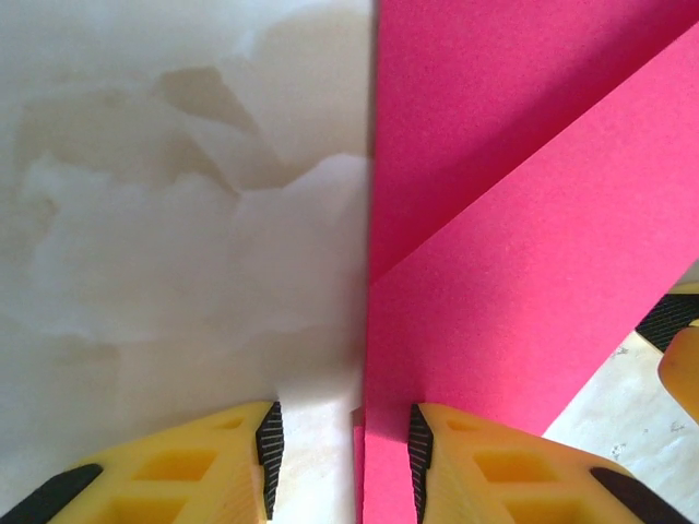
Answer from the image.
The pink paper @ (x=496, y=319) is positioned to the gripper's right.
From where the picture was taken, the pink paper @ (x=496, y=319) is about 0.110 meters away.
